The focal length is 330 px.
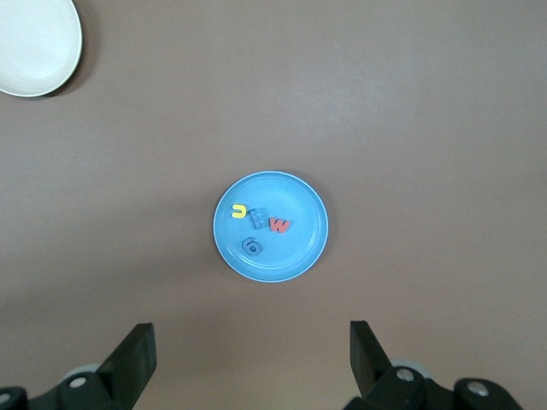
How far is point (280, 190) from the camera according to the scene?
57.8 centimetres

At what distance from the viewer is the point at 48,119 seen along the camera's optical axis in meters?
0.56

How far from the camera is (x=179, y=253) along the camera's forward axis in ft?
1.99

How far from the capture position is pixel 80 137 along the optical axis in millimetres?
568

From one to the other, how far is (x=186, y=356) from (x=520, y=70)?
2.577 feet

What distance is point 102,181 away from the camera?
1.910ft

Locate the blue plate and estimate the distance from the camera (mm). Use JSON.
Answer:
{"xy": [270, 226], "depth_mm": 590}

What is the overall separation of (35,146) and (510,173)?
0.83 metres

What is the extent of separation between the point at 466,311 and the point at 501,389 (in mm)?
622

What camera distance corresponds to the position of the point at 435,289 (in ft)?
2.02

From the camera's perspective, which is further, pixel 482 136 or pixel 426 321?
pixel 426 321

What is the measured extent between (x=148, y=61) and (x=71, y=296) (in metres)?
0.46

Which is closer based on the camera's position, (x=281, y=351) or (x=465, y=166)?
(x=465, y=166)

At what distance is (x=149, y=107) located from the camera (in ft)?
1.83

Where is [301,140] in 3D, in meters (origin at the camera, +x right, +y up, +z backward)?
(0.044, 0.113, -0.566)

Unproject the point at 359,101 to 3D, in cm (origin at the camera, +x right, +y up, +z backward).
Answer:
(14.1, 17.6, -55.2)

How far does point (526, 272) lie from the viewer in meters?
0.60
